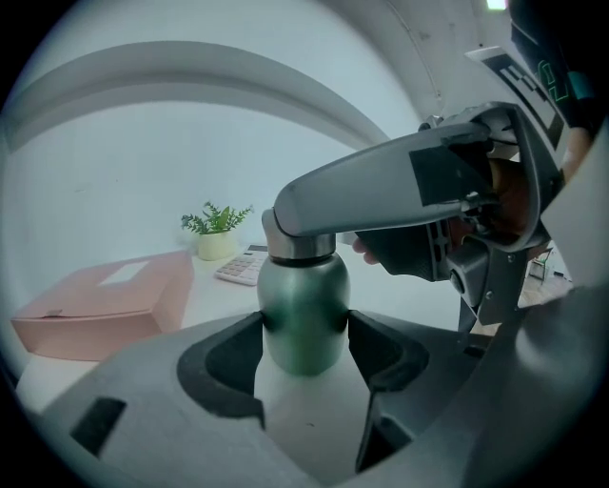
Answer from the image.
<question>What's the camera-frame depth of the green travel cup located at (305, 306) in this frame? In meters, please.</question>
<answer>0.07 meters.</answer>
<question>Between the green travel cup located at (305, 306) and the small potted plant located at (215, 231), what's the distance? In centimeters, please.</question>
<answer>44 centimeters.</answer>
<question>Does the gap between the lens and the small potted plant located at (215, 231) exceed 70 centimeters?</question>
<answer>No.</answer>
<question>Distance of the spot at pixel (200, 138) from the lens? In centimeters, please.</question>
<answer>37 centimeters.</answer>
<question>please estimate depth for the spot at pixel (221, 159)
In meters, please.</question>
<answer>0.43 meters.</answer>
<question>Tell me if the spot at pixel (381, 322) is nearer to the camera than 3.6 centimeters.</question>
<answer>No.</answer>
